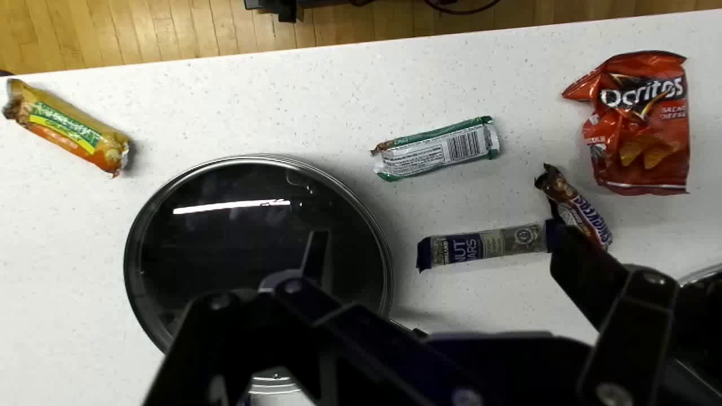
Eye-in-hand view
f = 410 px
how far between pixel (465, 270) and pixel (55, 186)
Answer in inches. Just the number. 18.8
depth of pixel (632, 82)
Answer in inches. Just the number. 16.0
Does pixel (223, 121) lie farther from the camera than pixel (175, 49)? no
How far does pixel (465, 270) lie from the point of view of this shot (inches)? Just the number. 19.6
Tell me the distance from the viewpoint to pixel (532, 54). Answer in inches. Just the number. 16.5
At what distance from the camera does pixel (55, 186) appear (inches)? Just the number. 18.1
depth of pixel (439, 74)
Answer in inches. Just the number. 16.7
